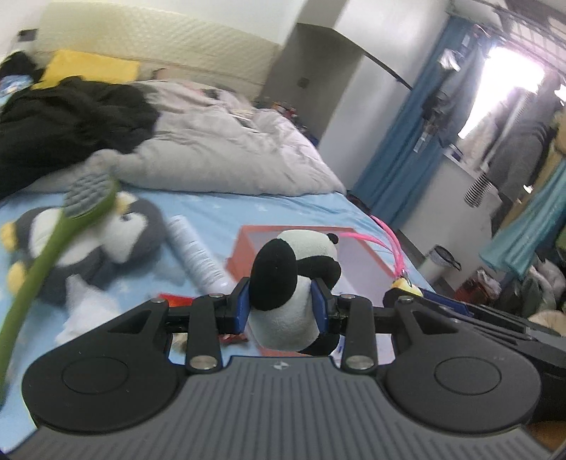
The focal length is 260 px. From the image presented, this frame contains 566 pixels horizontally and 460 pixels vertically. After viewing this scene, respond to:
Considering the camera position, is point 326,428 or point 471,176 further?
point 471,176

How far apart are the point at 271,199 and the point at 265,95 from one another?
151.1cm

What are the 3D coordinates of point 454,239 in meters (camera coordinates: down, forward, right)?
(0.149, 1.993, 1.523)

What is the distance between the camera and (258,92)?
1937mm

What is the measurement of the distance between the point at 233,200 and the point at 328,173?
567 mm

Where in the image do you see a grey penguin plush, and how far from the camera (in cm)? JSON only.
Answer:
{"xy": [92, 244], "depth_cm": 34.6}

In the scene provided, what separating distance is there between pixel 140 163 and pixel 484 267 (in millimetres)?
2356

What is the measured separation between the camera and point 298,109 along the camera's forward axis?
2198mm

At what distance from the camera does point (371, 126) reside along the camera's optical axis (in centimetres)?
217.3

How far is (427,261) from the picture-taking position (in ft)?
6.571

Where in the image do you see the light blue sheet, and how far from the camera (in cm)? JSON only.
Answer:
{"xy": [212, 209], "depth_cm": 68.1}

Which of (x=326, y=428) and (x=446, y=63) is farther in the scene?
(x=446, y=63)

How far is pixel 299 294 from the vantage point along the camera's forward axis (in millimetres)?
138

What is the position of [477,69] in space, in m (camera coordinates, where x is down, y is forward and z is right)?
(-0.898, 1.044, 1.150)

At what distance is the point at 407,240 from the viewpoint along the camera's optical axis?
2.379 meters

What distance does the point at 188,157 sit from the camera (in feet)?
2.178

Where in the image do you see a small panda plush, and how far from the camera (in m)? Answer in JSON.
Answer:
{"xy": [296, 280], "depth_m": 0.141}

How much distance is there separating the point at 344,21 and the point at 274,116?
878 millimetres

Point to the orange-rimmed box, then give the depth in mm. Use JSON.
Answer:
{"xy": [244, 248], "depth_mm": 476}

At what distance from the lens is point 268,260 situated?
13.9 cm

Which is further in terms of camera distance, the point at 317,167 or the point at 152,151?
the point at 317,167
